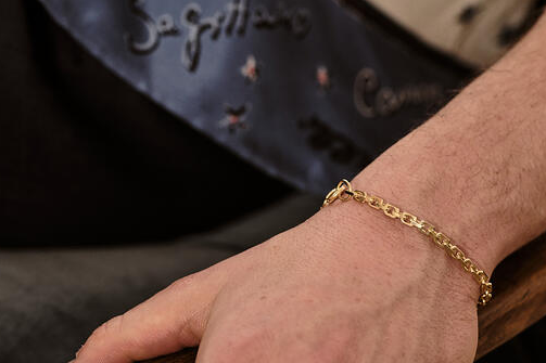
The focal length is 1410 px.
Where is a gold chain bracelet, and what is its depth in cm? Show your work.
Position in the image: (415, 223)
Edge pixels: (339, 182), (491, 284)
Size in the image = sqrt((491 - 339)**2 + (284 - 182)**2) = 183 px
Real size ~ 6.9 cm
Distance = focal length * real size / size in the image = 1410 * 6.9 / 183 = 53.2 cm
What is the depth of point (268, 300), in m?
0.484
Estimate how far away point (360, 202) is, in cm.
53.3
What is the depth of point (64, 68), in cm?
68.5
